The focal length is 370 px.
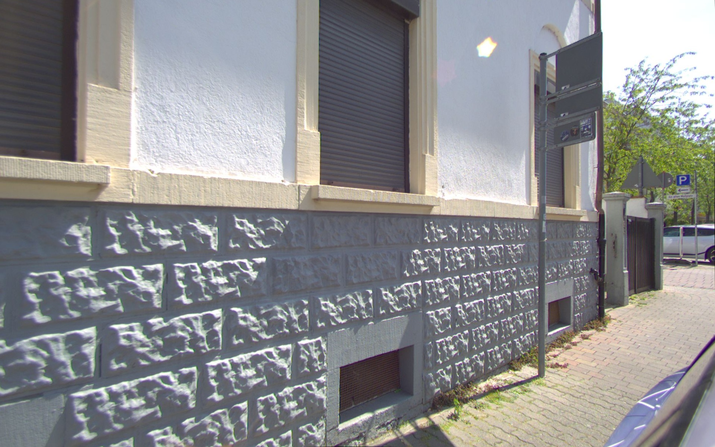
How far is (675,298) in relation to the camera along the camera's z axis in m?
7.06

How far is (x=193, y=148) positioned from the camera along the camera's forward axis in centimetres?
178

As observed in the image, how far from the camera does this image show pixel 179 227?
170 centimetres

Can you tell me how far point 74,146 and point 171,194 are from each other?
0.41 m

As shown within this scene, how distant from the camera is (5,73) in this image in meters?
1.44

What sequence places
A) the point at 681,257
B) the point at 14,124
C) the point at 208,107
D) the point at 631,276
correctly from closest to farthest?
1. the point at 14,124
2. the point at 208,107
3. the point at 631,276
4. the point at 681,257

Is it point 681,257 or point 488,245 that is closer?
point 488,245

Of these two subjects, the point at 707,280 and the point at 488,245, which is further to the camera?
the point at 707,280

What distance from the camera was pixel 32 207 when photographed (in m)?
1.38

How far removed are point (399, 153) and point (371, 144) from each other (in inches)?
12.7

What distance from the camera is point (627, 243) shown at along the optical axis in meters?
6.54

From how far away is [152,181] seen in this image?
1657 millimetres

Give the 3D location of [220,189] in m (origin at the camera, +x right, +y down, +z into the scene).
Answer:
(-0.65, -0.14, 1.82)

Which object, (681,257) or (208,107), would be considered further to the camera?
(681,257)

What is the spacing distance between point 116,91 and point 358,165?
147cm

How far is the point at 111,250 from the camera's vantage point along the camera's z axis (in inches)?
60.0

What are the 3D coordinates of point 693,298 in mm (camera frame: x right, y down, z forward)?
(6455, 1453, 7000)

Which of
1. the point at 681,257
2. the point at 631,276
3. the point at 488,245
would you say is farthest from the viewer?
the point at 681,257

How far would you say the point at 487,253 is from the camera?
3410 mm

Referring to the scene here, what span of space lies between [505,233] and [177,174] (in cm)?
304

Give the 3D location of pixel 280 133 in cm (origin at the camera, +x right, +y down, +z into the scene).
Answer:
(-42, -47, 212)

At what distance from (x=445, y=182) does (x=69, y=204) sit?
8.32 ft

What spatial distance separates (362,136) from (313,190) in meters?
0.69
